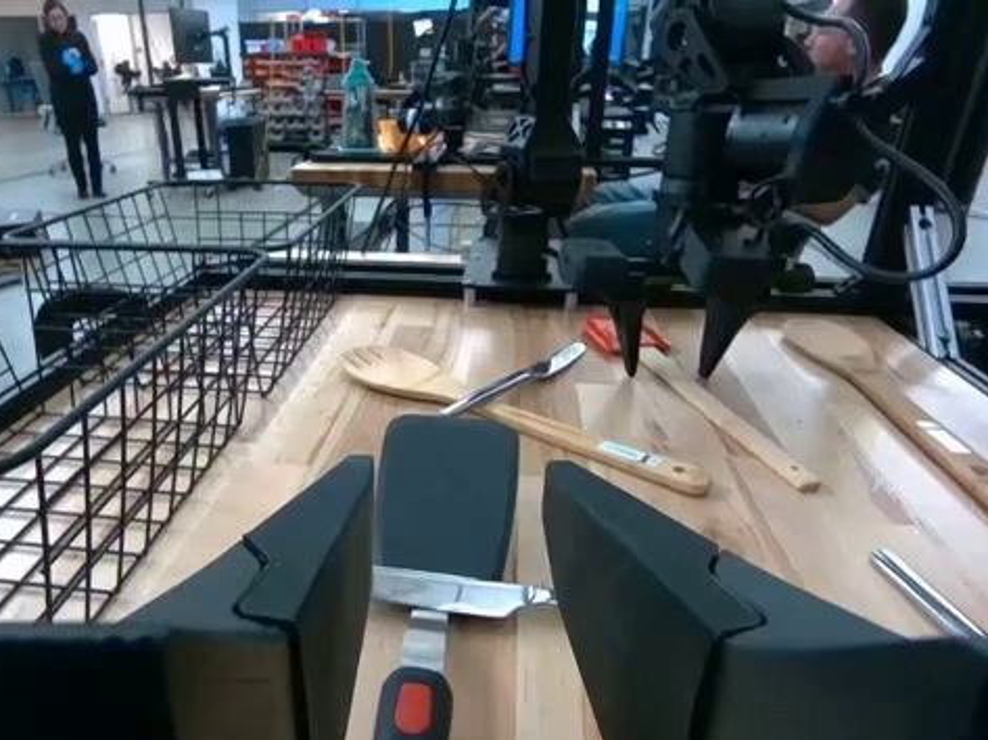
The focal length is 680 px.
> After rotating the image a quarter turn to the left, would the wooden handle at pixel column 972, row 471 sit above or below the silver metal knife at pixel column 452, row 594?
above
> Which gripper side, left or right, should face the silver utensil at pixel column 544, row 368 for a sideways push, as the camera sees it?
right
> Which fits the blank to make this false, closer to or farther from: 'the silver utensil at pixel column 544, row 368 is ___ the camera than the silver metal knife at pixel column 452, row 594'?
closer to
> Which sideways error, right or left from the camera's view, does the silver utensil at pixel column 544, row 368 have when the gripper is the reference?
right
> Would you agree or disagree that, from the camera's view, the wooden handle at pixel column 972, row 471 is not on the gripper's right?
disagree
